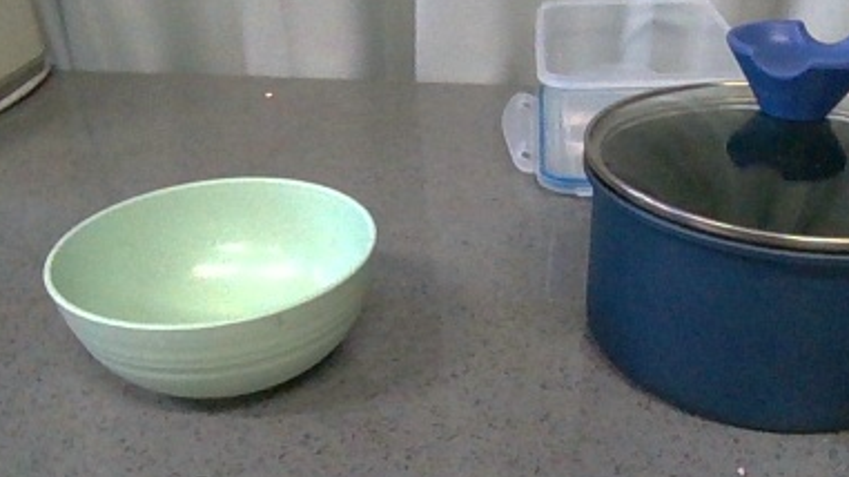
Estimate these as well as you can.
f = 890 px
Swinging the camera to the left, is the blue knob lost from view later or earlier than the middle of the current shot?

Earlier

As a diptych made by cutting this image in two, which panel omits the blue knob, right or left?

Left

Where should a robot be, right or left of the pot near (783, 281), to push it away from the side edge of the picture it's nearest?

Right

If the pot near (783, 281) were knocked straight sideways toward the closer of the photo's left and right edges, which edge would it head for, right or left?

Right

